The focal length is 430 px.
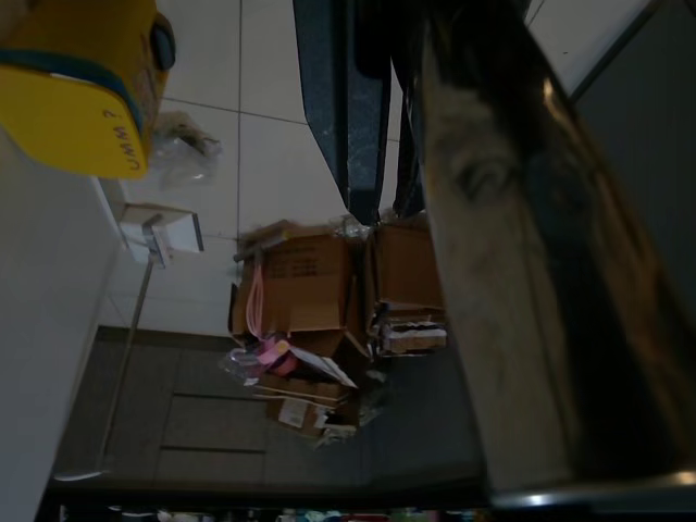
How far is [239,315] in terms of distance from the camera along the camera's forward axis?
1223mm

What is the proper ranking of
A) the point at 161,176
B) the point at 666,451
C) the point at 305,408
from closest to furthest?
the point at 666,451 → the point at 161,176 → the point at 305,408

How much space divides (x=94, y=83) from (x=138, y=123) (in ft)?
0.29

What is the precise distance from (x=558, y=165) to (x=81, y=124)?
780mm

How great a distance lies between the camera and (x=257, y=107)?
92.8cm

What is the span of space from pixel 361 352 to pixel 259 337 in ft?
1.01

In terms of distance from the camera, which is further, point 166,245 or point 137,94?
point 166,245

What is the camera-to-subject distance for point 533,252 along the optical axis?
0.05m

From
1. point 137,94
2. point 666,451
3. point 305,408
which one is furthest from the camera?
point 305,408

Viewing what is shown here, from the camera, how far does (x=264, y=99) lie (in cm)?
91.2

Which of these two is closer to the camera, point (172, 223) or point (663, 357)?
point (663, 357)

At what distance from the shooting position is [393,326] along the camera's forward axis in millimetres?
1170

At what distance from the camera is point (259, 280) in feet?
4.12

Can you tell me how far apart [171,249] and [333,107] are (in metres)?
1.43

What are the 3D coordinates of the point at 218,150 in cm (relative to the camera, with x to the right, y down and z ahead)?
(-31.4, -28.5, 103.5)

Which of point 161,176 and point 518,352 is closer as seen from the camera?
point 518,352

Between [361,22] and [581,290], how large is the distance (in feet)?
0.15

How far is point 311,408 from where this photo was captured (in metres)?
1.30

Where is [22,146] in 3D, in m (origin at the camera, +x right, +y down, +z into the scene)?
(-0.541, -0.203, 0.707)

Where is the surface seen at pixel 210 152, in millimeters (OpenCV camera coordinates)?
(-331, -279, 1031)

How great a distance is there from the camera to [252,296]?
1223 mm

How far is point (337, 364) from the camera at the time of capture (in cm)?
119.9

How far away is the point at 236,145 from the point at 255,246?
1.191 feet
